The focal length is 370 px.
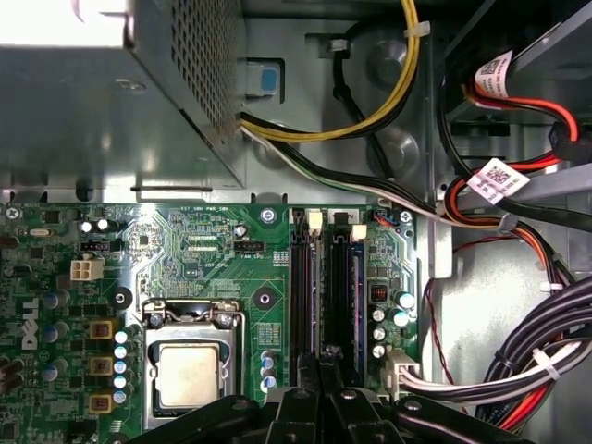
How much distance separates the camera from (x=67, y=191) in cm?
20.0

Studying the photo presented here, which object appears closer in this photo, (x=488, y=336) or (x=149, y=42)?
(x=149, y=42)

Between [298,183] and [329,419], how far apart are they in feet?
0.42

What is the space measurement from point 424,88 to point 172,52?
0.17 meters

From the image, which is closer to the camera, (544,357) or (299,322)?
(544,357)

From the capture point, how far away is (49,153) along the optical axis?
0.400 feet

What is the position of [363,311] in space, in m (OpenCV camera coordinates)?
(0.033, 0.040, 0.175)

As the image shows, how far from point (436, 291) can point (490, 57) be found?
12.4cm

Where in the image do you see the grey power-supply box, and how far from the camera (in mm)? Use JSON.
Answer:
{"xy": [111, 103], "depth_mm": 76}

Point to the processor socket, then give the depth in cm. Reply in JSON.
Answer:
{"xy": [189, 370], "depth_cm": 18.5}

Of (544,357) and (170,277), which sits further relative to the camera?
(170,277)

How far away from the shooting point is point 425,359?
203mm

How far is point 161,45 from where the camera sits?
0.07m

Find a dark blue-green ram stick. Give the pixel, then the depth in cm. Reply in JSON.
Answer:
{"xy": [356, 288], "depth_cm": 17.8}

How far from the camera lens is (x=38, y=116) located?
0.277 ft

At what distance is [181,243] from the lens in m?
0.19

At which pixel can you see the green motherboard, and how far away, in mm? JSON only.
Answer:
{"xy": [203, 251], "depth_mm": 194}

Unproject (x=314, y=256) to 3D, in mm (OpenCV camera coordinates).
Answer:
(10, 15, 189)

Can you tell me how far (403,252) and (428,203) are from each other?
0.095 ft

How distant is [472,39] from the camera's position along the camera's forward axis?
0.18m

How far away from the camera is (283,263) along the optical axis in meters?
0.20
